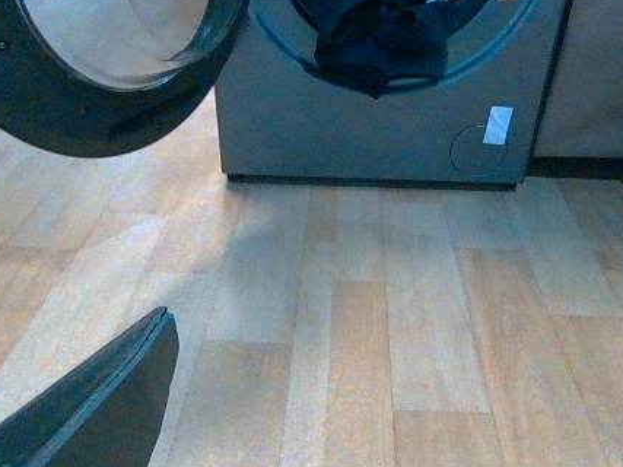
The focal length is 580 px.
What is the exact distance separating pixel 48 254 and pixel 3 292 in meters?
0.105

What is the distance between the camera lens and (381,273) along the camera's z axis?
38.75 inches

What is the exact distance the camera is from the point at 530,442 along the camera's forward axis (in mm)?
711

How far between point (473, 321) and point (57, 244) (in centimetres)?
72.5

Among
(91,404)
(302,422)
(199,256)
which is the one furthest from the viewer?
(199,256)

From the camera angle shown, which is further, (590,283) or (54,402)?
(590,283)

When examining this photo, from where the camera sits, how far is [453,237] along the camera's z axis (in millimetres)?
1065

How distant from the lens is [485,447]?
0.708 meters

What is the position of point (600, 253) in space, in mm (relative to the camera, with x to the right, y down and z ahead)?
(529, 36, 1028)

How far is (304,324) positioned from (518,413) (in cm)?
32.9

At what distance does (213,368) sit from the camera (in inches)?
32.13

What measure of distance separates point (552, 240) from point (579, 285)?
0.126 metres

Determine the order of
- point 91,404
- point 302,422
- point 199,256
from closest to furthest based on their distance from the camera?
point 91,404, point 302,422, point 199,256

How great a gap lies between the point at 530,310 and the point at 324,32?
0.567 metres

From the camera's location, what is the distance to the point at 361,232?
107.8 cm

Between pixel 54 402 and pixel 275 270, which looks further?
pixel 275 270

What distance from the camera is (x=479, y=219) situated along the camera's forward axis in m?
1.113

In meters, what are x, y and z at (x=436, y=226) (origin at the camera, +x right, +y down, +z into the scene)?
(0.239, -0.013, 1.091)

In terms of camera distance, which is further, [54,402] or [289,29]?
[289,29]

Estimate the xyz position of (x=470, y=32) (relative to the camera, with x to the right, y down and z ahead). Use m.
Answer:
(0.274, -0.345, 0.976)

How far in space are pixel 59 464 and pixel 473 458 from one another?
70.6 centimetres

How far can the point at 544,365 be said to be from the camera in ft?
2.690

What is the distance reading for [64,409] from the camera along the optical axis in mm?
77
